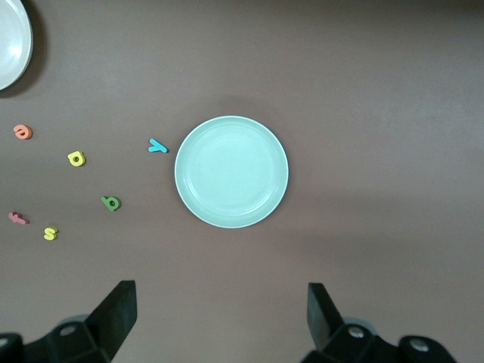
Operator: At which pixel can you see a green plate, and how far away, in inches? If it isn't there, say None.
Robot: <232, 171>, 20.9 inches
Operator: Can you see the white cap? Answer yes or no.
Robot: no
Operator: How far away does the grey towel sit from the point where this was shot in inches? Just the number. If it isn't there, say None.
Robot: None
